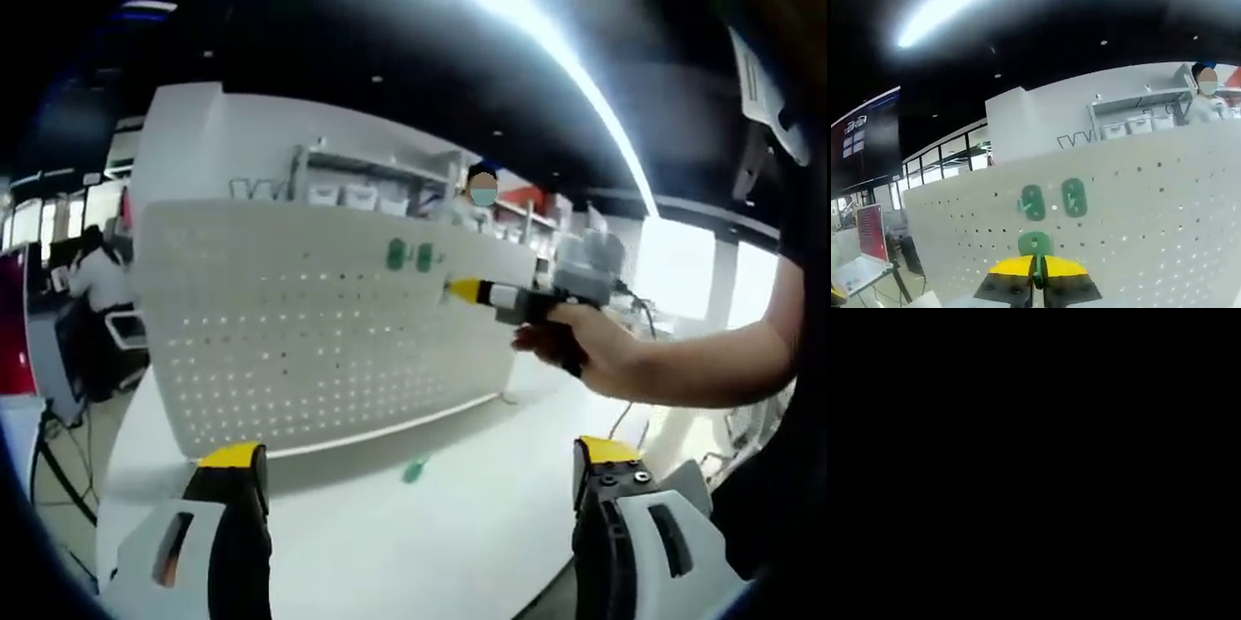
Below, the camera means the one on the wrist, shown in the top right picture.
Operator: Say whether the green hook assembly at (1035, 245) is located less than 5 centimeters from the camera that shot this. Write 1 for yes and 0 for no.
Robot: 0
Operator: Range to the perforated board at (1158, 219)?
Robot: around 15.6 centimeters
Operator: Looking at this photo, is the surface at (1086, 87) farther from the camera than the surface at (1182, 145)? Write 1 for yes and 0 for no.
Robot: 1
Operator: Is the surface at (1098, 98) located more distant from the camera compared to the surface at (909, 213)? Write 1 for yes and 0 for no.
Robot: 1
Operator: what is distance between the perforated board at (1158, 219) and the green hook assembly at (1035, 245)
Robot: around 14.7 centimeters
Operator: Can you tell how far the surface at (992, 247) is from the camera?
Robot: around 22.8 centimeters
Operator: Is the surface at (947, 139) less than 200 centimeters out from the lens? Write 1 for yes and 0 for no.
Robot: 0
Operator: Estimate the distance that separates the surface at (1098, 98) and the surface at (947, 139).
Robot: around 387.5 centimeters
